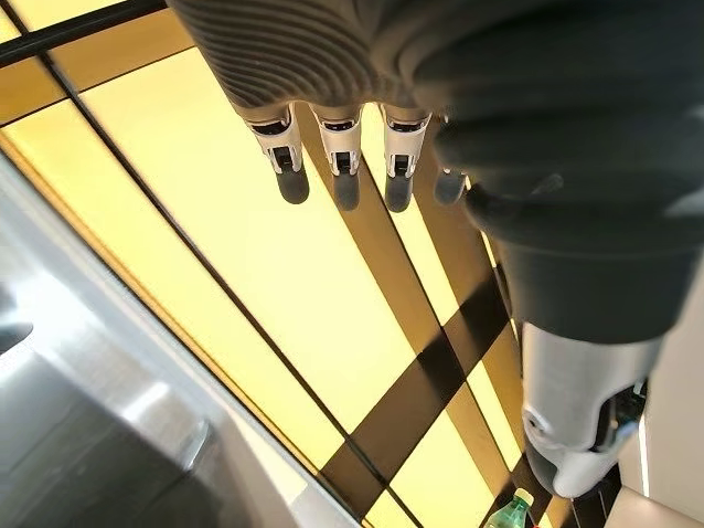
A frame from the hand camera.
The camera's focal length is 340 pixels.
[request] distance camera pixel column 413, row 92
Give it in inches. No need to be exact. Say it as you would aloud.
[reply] Three inches
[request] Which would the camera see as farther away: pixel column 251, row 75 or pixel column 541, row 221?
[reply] Pixel column 251, row 75
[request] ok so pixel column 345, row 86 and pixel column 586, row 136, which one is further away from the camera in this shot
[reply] Pixel column 345, row 86
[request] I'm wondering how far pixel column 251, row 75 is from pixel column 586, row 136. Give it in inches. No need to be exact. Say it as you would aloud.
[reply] Three inches
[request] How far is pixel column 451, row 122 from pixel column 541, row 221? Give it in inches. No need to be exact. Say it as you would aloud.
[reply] One inch
